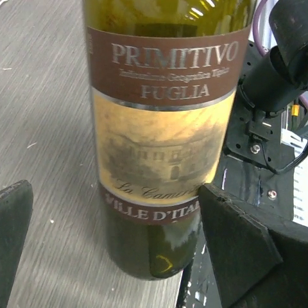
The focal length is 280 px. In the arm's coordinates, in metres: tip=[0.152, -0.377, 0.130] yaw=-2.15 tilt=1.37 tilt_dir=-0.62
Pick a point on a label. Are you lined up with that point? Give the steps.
Label: at (162, 122)
Going straight down, the gripper lands at: (115, 188)
Offset right in the picture ≈ 0.011 m
Offset up in the picture ≈ 0.013 m
Picture right, in the arm's axes = (cos(yaw), sin(yaw)) = (cos(-2.15), sin(-2.15)) = (-0.547, -0.837)
Picture up, in the arm's axes = (-sin(yaw), cos(yaw)) = (0.837, -0.547)
Move = offset right × picture right + offset up × picture up = 0.011 × (-0.547, -0.837) + 0.013 × (0.837, -0.547) = (0.005, -0.016) m
New position = tip + move = (0.152, -0.377) + (0.005, -0.016) = (0.157, -0.393) m
Distance to move = √(0.005² + (-0.016)²) = 0.017 m
Lined up (within 0.02 m)? 0.017 < 0.02, so yes
